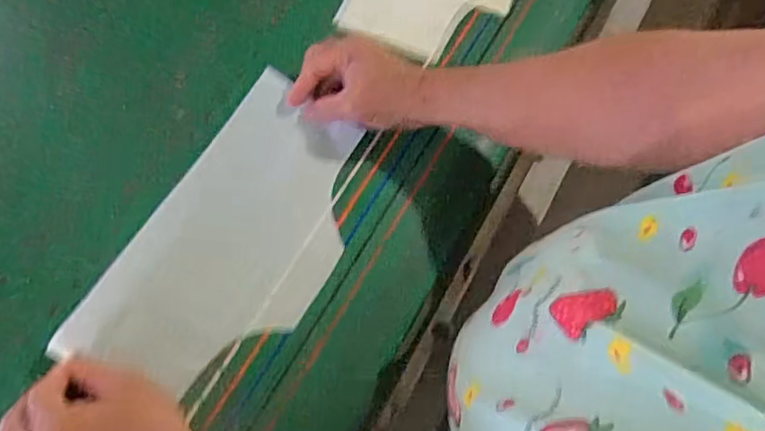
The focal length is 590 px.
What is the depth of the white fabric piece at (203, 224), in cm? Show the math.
Edge pixels: (280, 72), (53, 359)
True span: about 34.3 cm
Span in the image = sqrt((280 - 53)^2 + (359 - 72)^2) = 366 px
Depth = focal length * true span / span in the image = 590 * 34.3 / 366 = 55.3 cm
